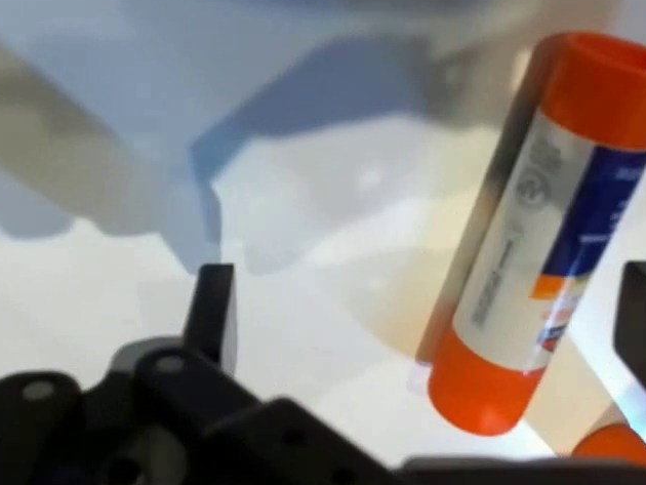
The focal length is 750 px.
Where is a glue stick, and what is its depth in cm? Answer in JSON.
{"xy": [612, 86], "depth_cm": 15.6}
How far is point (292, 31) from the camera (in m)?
0.153
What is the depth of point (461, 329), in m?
0.200
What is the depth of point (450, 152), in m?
0.180
